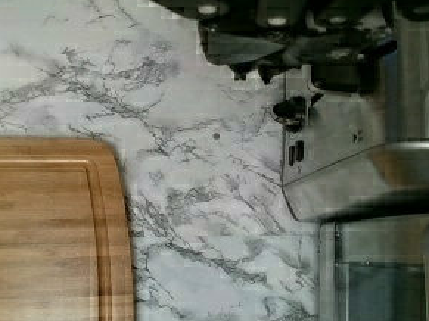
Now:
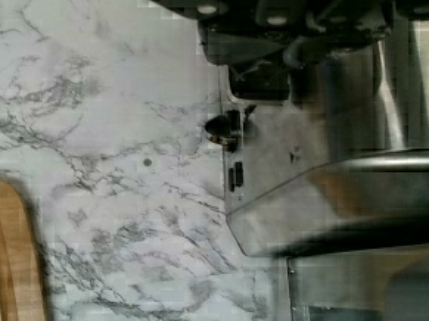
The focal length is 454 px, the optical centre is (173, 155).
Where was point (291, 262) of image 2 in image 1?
[338, 227]
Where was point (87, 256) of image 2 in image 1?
[163, 210]
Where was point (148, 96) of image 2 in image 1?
[220, 79]
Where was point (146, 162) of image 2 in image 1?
[215, 136]
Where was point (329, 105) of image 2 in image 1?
[390, 98]
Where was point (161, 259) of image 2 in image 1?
[223, 218]
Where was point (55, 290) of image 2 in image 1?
[136, 234]
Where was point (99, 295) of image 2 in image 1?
[171, 241]
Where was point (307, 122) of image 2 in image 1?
[370, 111]
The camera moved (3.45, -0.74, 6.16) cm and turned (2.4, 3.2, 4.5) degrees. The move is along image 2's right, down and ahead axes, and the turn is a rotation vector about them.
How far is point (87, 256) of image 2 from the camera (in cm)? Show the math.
Match in image 1: (163, 210)
Lens distortion: small
With the camera's turn undone = (163, 210) rotated by (-2.4, -3.2, -4.5) degrees = (143, 231)
Parallax in x = 143 - 87 = 56 px
Pixels from centre = 143 - 173 = -30 px
Depth = (focal length · move right - pixels from centre · move ahead) / parallax = (454 · 3.45 - (-30) · 6.16) / 56 = (1566.3 - (-184.8)) / 56 = 1751.1 / 56 = 31.3 cm
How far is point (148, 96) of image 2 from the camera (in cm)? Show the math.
Match in image 1: (220, 79)
Lens distortion: small
With the camera's turn undone = (220, 79) rotated by (-2.4, -3.2, -4.5) degrees = (189, 96)
Parallax in x = 189 - 148 = 41 px
Pixels from centre = 189 - 173 = 16 px
Depth = (focal length · move right - pixels from centre · move ahead) / parallax = (454 · 3.45 - 16 · 6.16) / 41 = (1566.3 - 98.56) / 41 = 1467.74 / 41 = 35.8 cm
